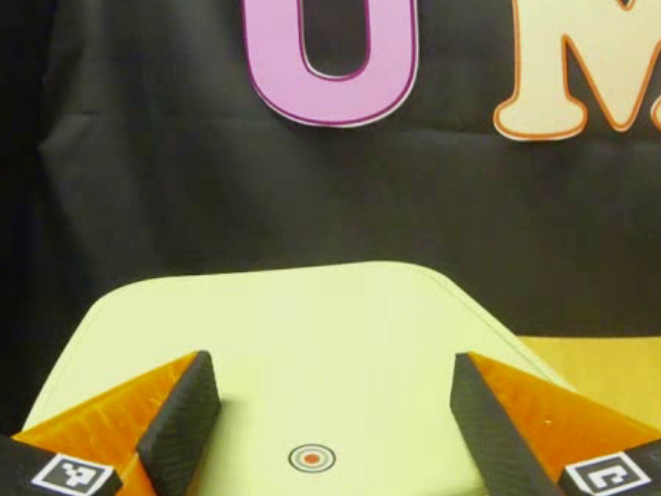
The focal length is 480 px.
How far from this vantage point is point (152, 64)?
693mm

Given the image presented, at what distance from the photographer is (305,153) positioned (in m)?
0.67

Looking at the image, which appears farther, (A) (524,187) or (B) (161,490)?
(A) (524,187)

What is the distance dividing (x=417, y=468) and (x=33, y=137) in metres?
0.82

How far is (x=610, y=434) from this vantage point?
94 millimetres

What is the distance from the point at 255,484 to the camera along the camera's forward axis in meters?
0.13

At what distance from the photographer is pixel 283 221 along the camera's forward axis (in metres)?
0.74

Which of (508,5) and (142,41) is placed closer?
(508,5)

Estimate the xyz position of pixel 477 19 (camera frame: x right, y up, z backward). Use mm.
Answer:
(188, 318, -503)

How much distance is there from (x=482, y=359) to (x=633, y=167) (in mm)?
525

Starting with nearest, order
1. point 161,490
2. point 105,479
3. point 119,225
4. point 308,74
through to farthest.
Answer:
point 105,479 < point 161,490 < point 308,74 < point 119,225

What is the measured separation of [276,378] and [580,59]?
549 millimetres

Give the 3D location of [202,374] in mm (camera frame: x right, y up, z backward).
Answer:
(-43, -50, -152)

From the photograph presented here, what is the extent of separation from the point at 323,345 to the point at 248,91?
0.56 meters

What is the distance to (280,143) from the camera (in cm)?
67.9

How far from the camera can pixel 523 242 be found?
61.5 centimetres

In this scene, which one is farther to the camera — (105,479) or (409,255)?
(409,255)

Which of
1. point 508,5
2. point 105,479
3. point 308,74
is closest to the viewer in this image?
point 105,479

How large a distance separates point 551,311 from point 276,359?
0.58 m

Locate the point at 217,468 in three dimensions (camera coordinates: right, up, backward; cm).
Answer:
(-3.6, -8.4, -13.6)

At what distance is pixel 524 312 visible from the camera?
0.67m

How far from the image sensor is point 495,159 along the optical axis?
577mm

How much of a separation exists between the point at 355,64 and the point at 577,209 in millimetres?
378
